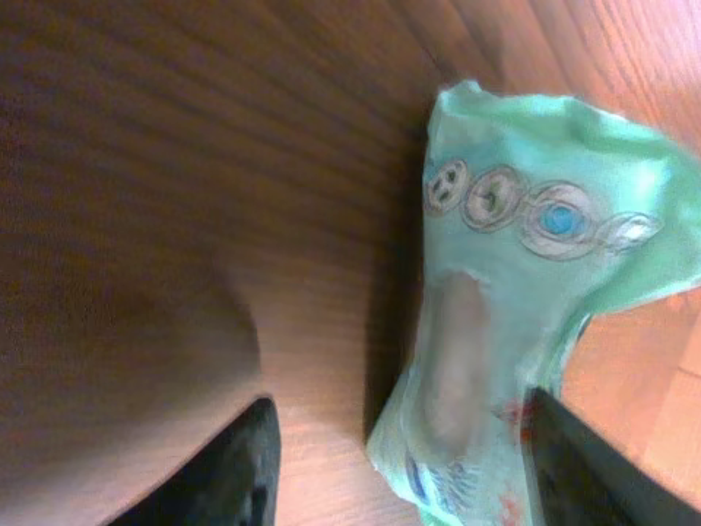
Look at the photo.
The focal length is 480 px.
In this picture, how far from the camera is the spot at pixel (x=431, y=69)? Around 11.9 centimeters.
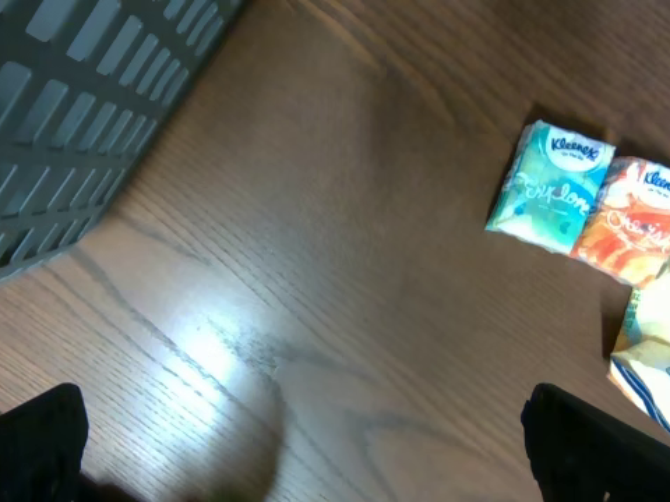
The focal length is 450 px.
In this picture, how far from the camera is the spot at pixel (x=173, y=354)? Around 32.9 centimeters.
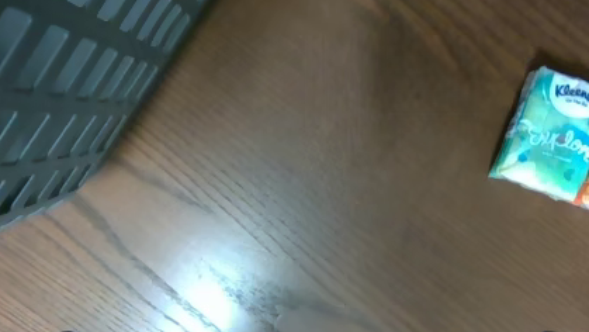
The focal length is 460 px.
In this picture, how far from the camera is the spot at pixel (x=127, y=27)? Around 22.8 centimeters.
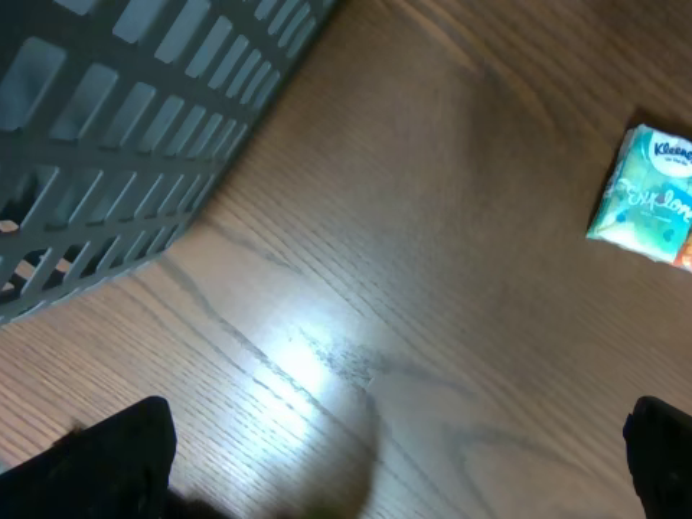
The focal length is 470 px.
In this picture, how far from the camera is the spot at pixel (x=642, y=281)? Around 30.0 centimeters.
